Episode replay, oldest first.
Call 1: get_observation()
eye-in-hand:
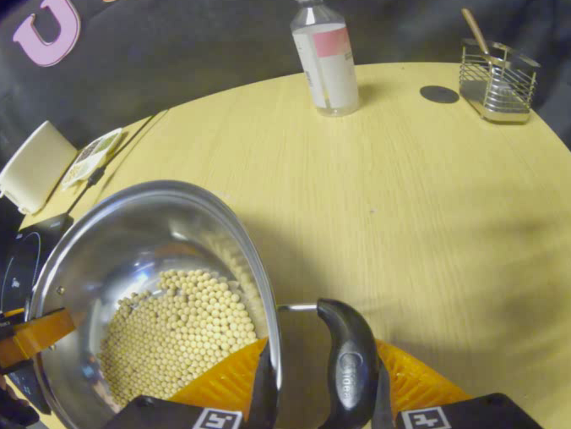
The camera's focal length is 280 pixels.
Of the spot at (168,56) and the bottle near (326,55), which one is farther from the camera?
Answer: Of the bottle near (326,55) and the spot at (168,56), the more remote from the camera is the spot at (168,56).
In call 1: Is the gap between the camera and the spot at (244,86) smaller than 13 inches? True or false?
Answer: False.
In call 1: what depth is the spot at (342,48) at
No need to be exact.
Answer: The photo places the spot at (342,48) at a depth of 10 inches.
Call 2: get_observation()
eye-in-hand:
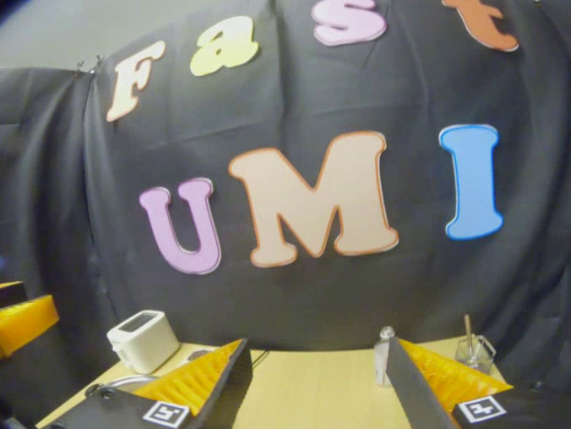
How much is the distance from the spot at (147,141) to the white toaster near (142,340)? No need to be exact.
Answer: Going straight from the spot at (147,141) to the white toaster near (142,340) covers 26 inches.
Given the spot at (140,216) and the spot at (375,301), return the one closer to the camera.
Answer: When the spot at (140,216) and the spot at (375,301) are compared by distance to the camera, the closer is the spot at (375,301).
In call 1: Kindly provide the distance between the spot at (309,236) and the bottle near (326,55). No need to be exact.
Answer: In the real scene, the spot at (309,236) and the bottle near (326,55) are separated by 9 inches, point to point.
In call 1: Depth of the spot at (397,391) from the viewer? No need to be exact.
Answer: The distance from the camera to the spot at (397,391) is 3 inches.
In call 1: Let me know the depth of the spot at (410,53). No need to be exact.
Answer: The estimated depth of the spot at (410,53) from the camera is 14 inches.
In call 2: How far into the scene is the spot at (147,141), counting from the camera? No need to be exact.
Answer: The distance between the camera and the spot at (147,141) comes out to 29 inches.
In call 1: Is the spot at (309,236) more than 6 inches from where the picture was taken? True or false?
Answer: True.
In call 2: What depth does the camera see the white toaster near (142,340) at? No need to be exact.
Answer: The white toaster near (142,340) lies at roughly 26 inches from the camera.
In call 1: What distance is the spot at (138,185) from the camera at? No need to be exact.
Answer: The camera is separated from the spot at (138,185) by 8 inches.
